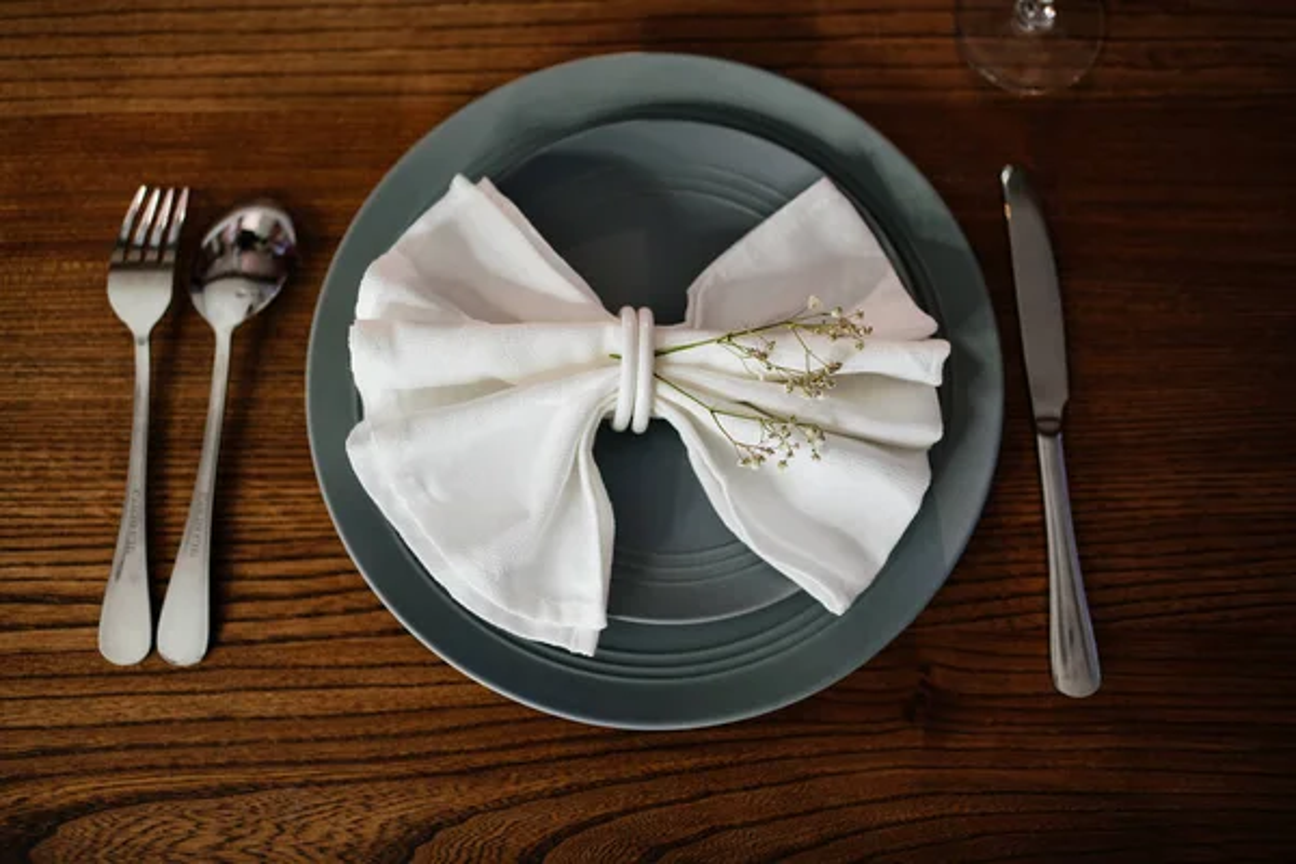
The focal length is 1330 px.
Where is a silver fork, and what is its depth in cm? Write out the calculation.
Location: (139, 316)
Edges: (122, 662), (152, 191)
Size in pixels = √((152 − 122)² + (662 − 191)²) = 472 px
Physical size ≈ 20.3 cm
Distance from the camera = focal length × physical size ÷ size in pixels = 1330 × 20.3 ÷ 472 = 57.2 cm
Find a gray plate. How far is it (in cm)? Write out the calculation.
Location: (767, 631)
Edges: (638, 55), (709, 722)
Size in pixels = √((709 − 638)² + (722 − 55)²) = 671 px
Physical size ≈ 27.3 cm
Distance from the camera = focal length × physical size ÷ size in pixels = 1330 × 27.3 ÷ 671 = 54.1 cm
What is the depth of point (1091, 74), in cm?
61.4
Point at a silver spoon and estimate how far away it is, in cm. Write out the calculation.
Location: (223, 303)
Edges: (176, 662), (253, 204)
Size in pixels = √((253 − 176)² + (662 − 204)²) = 464 px
Physical size ≈ 20.0 cm
Distance from the camera = focal length × physical size ÷ size in pixels = 1330 × 20.0 ÷ 464 = 57.3 cm
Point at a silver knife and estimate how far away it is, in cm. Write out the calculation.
Location: (1048, 437)
Edges: (1018, 169), (1078, 696)
Size in pixels = √((1078 − 1018)² + (696 − 169)²) = 530 px
Physical size ≈ 22.7 cm
Distance from the camera = focal length × physical size ÷ size in pixels = 1330 × 22.7 ÷ 530 = 57.0 cm
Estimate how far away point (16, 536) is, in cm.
56.2
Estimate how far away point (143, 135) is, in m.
0.599
